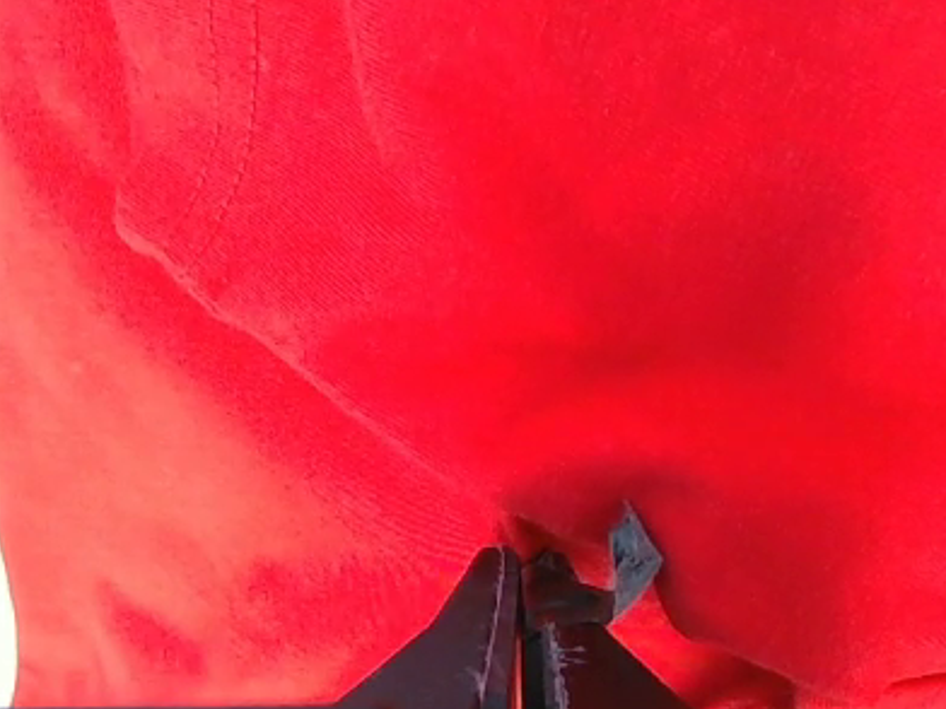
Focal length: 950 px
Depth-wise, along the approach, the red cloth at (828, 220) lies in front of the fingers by 1.2 centimetres.
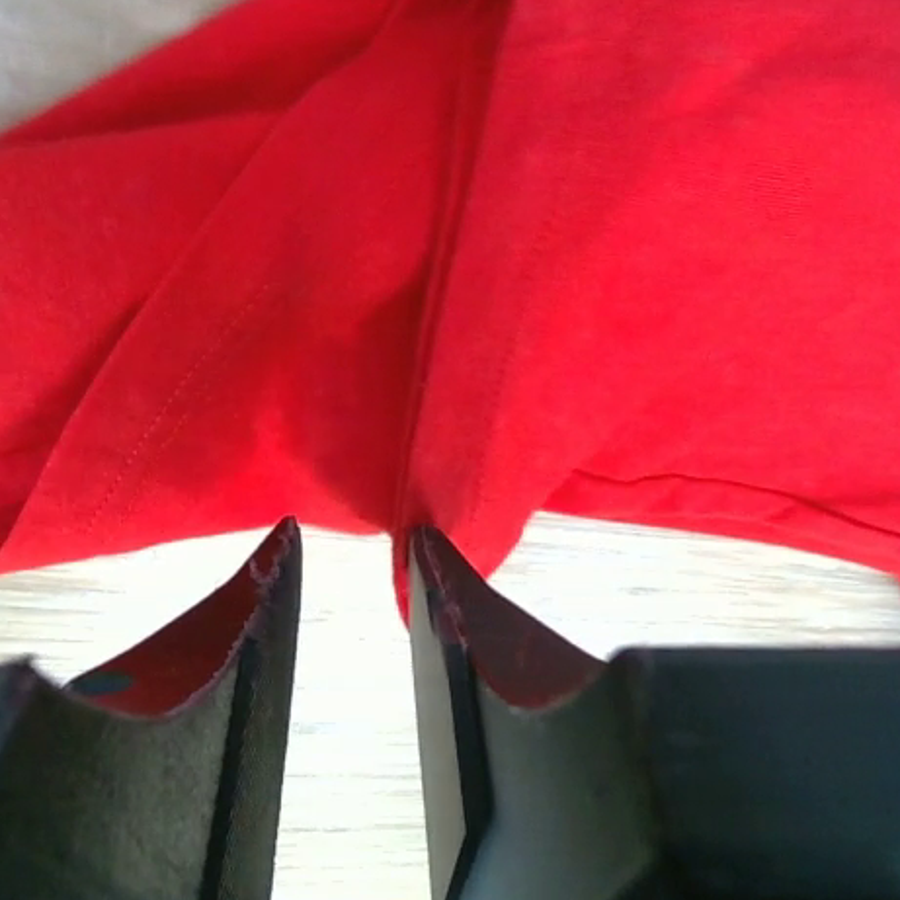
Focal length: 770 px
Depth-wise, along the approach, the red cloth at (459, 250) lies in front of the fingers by 3.5 centimetres.
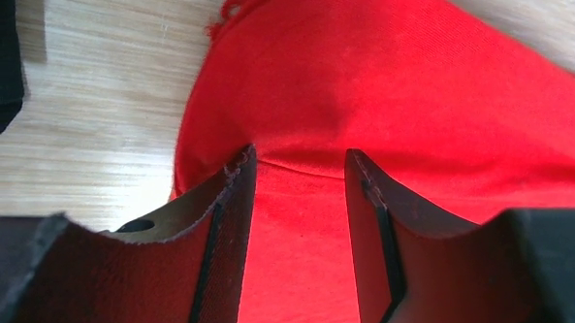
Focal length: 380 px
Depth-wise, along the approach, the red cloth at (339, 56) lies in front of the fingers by 2.2 centimetres.
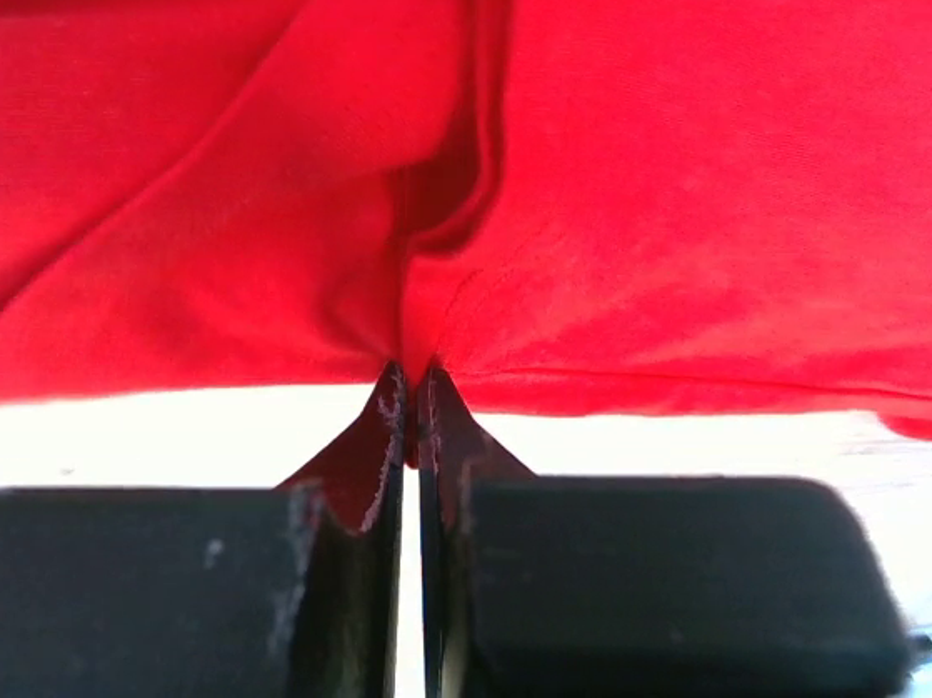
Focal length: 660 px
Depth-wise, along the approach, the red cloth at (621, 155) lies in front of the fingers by 3.5 centimetres.
